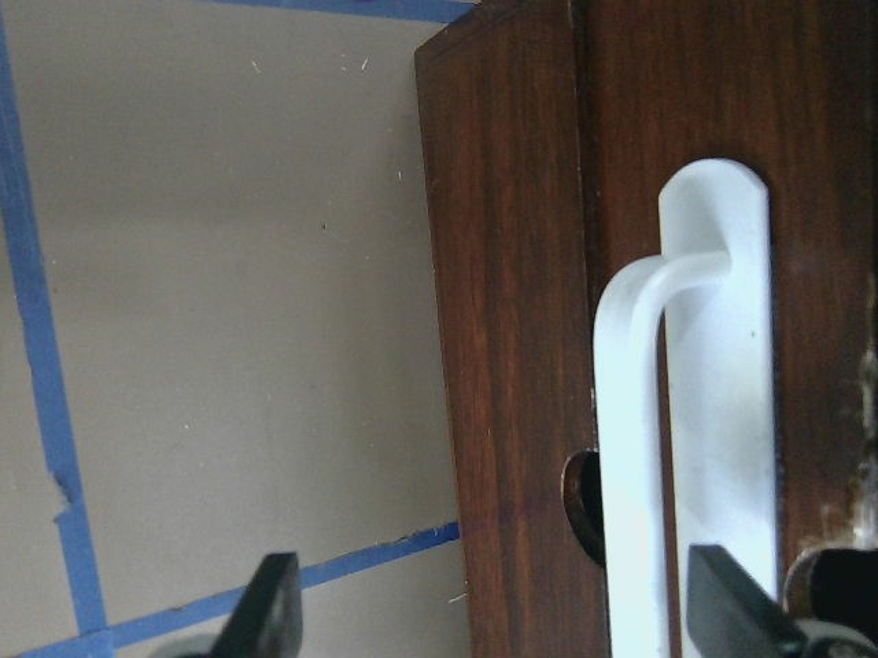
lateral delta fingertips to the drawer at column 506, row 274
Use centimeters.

right 1.2 centimetres

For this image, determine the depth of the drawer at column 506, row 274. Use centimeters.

about 23.4 centimetres

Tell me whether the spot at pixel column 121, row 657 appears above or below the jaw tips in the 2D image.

below

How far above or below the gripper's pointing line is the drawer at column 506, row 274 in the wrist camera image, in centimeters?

up 7.2 centimetres

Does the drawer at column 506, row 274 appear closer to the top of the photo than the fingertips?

yes

